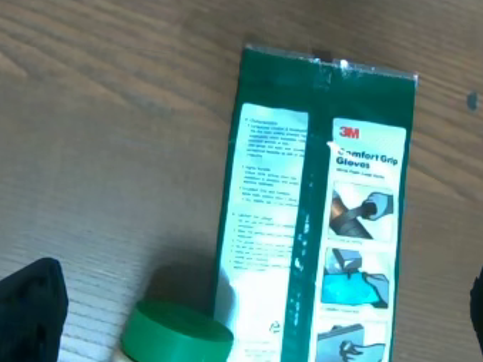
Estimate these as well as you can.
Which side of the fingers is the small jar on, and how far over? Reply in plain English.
Relative to the jaws, the side-to-side position of the small jar is 5.0 cm to the left.
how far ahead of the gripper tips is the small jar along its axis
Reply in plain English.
The fingertips would draw level with the small jar after a forward move of 10.4 cm.
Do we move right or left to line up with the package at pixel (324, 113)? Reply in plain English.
In the photo, the package at pixel (324, 113) is found to the right of the gripper.
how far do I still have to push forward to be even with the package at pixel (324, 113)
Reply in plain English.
The forward offset of the package at pixel (324, 113) from the gripper's fingertips along the tool axis is 24.9 cm.
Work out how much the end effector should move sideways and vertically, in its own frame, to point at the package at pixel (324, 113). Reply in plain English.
To line the gripper up with the package at pixel (324, 113) in its own frame, it should move 4.4 cm to the right and 7.7 cm down.
